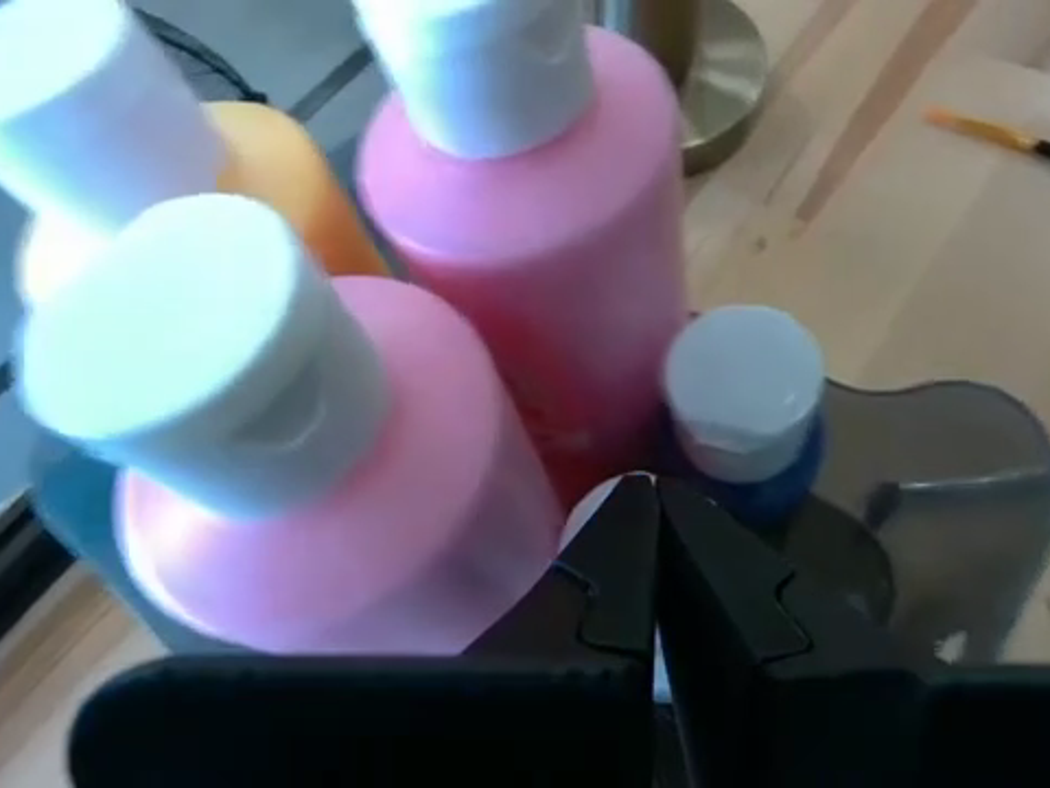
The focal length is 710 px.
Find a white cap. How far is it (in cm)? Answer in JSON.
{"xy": [202, 371], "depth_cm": 6.3}
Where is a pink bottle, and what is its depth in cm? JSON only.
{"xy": [337, 517], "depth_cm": 8.0}
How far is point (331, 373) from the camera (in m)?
0.072
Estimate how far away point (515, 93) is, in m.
0.091
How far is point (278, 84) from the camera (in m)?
1.760
